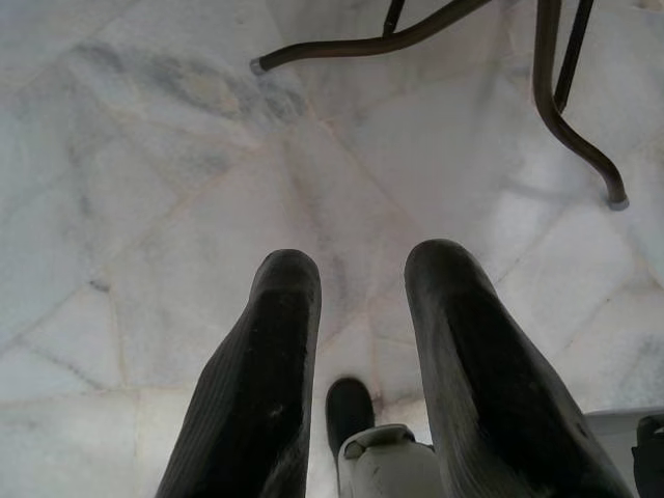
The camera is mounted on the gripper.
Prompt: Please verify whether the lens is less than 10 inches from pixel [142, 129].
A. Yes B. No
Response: B

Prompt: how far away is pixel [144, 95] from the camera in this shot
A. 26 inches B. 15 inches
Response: A

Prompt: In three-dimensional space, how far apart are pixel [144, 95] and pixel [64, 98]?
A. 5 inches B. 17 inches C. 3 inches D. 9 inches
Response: A

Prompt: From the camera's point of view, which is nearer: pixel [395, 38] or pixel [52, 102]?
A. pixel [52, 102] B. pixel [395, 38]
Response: B

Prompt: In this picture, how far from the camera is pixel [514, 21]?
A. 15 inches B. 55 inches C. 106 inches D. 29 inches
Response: D

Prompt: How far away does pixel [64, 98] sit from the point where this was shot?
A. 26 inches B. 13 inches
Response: A

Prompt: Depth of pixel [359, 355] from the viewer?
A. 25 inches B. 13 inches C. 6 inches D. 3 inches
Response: A

